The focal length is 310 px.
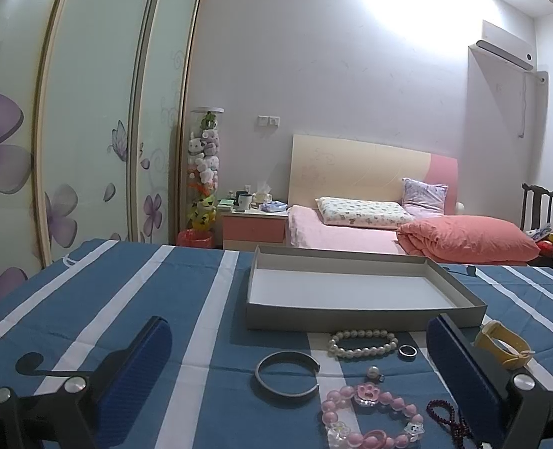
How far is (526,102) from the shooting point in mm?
2258

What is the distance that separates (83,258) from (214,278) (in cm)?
26.6

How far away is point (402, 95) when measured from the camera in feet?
7.487

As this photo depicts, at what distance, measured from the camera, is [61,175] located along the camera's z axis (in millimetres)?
911

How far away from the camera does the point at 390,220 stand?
1.981 metres

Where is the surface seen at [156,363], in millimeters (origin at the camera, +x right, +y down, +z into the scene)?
(-43, 48, 94)

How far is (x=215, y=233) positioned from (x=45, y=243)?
1.538m

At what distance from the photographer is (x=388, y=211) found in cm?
210.1

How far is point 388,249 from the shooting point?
5.325 feet

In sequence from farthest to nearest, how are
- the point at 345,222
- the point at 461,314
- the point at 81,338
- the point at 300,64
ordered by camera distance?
the point at 300,64 > the point at 345,222 > the point at 461,314 > the point at 81,338

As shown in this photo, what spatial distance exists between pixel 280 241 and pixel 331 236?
0.483m

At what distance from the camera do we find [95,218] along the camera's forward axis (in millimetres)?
1196

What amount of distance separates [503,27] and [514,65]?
457 millimetres

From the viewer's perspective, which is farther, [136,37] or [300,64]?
[300,64]

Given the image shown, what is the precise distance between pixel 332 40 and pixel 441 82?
1.037 metres

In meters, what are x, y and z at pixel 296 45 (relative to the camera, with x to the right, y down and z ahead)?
(0.133, -1.449, 2.180)

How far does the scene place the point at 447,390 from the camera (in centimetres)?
24.0

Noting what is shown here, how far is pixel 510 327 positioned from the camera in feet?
1.113

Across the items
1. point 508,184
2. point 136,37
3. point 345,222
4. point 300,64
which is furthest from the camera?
point 508,184

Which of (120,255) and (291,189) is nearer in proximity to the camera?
(120,255)

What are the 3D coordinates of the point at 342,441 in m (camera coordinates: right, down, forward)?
(0.048, 0.170, 0.192)

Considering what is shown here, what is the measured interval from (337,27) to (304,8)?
0.326 meters

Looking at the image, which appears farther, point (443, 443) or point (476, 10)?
point (476, 10)
